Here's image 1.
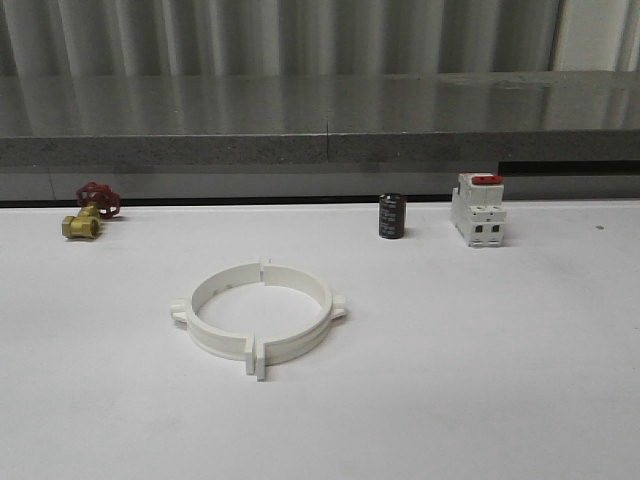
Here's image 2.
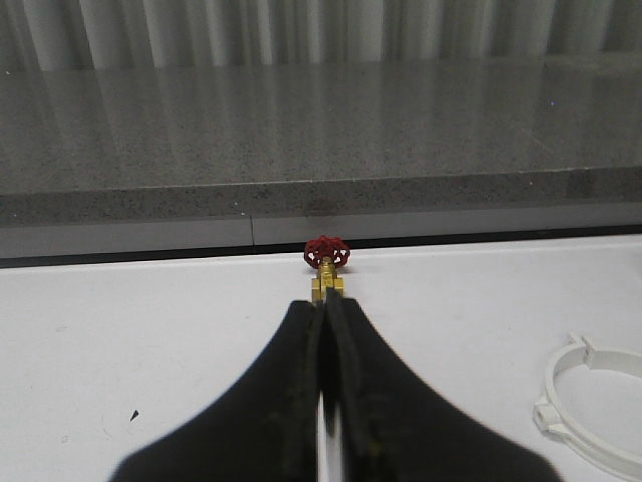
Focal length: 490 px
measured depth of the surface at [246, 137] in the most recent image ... 69 cm.
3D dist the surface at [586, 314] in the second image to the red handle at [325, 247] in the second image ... 27 cm.
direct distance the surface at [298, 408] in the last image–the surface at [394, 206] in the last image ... 51 cm.
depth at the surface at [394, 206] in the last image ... 58 cm.
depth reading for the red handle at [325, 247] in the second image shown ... 54 cm.
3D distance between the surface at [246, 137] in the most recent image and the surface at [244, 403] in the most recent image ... 64 cm.
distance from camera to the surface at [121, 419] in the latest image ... 39 cm.
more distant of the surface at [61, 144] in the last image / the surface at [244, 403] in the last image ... The surface at [61, 144] in the last image.
